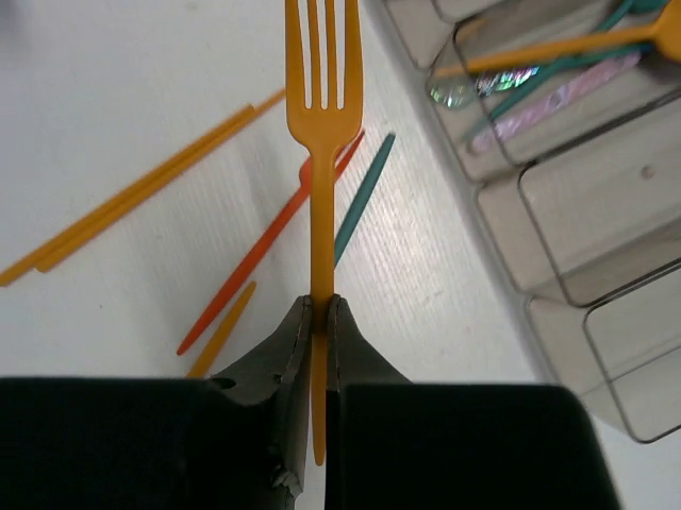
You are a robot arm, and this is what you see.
How far into the scene is point (206, 201), counting from the camera? Answer: Maybe 259 millimetres.
How far into the scene is point (439, 70), counting from the camera? Answer: Maybe 239 millimetres.
How far into the scene is point (387, 227), counting from the camera? Answer: Maybe 264 millimetres.
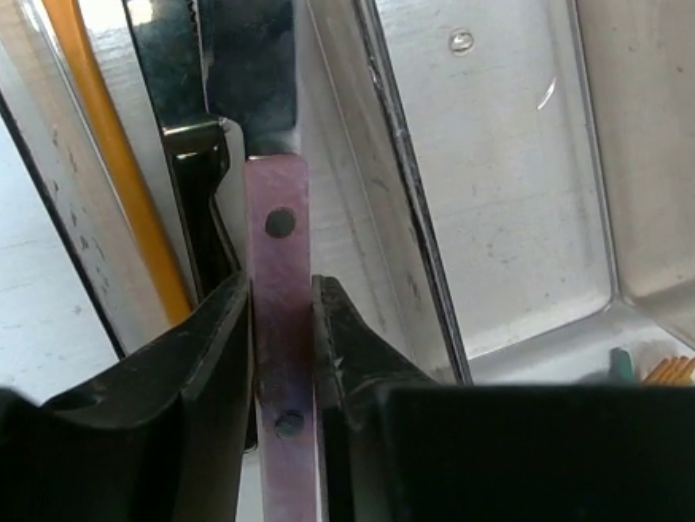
How far into the scene is point (686, 101), counting from the camera? Answer: Maybe 165 millimetres.
How far into the scene is point (458, 144), counting from the camera? Answer: Maybe 206 millimetres.
How far into the scene is point (118, 432), counting from the camera? Answer: Maybe 45 millimetres.
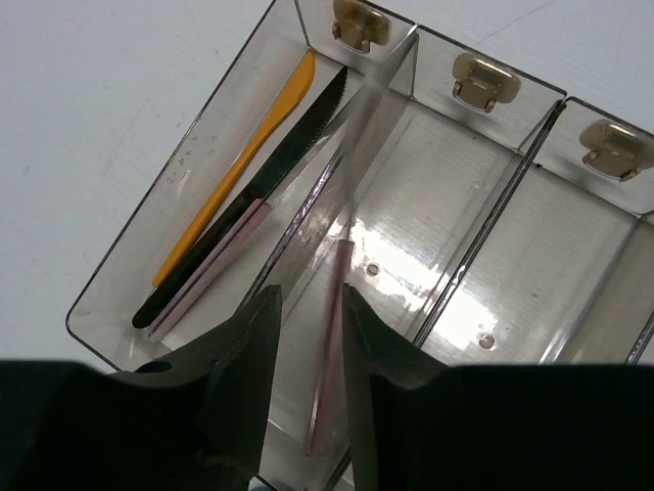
How far into the scene is point (456, 405), counting from the camera? Answer: Maybe 35 millimetres.
How far into the scene is point (3, 197), counting from the camera? Answer: Maybe 291 millimetres.
How far into the scene is point (522, 126), counting from the camera? Answer: Maybe 222 millimetres.
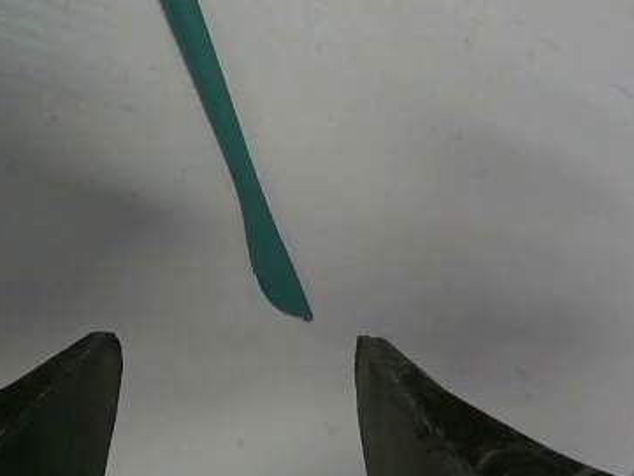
How far into the scene is point (318, 7), counting from the camera? Answer: Maybe 207 millimetres.
How far into the scene is point (58, 46), counting from the camera? Answer: Maybe 175 millimetres.
How far into the scene is point (439, 60), counting from the camera? Answer: Maybe 240 millimetres.
